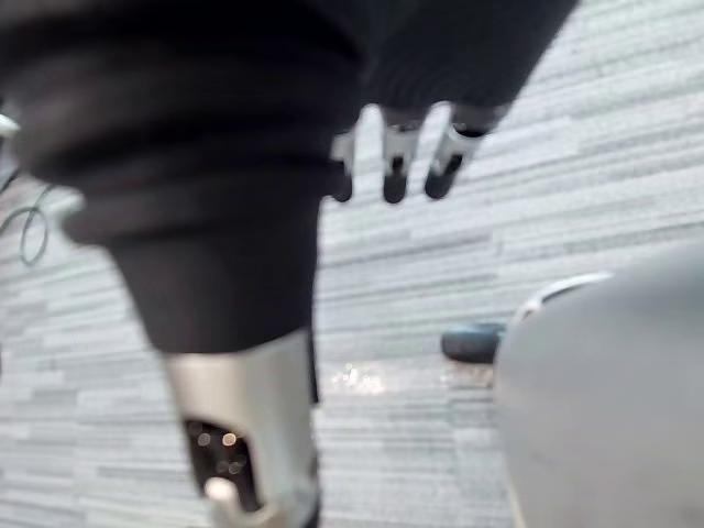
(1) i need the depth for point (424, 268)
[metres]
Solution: About 0.586 metres.
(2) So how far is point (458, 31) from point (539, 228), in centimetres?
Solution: They're about 55.6 centimetres apart.
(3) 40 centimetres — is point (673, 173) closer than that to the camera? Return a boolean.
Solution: false
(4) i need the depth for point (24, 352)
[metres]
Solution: It's 0.947 metres away.
